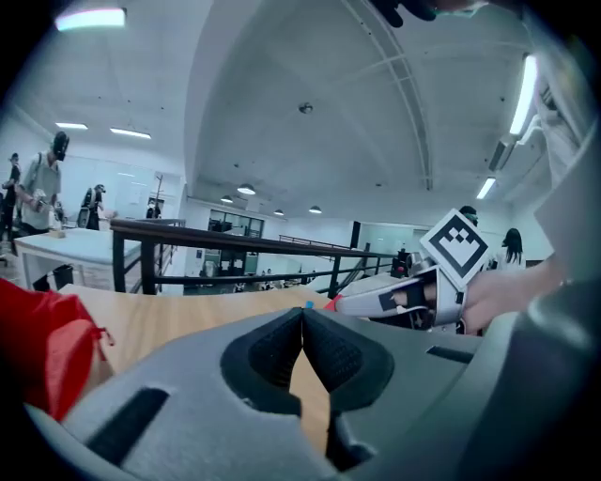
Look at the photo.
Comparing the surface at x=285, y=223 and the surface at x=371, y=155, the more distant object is the surface at x=285, y=223.
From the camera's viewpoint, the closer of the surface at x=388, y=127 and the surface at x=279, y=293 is the surface at x=279, y=293.
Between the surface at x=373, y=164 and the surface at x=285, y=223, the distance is 4.88 m.
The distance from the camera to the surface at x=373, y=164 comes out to 3.53 m.
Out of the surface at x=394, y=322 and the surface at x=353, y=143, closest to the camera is the surface at x=394, y=322.
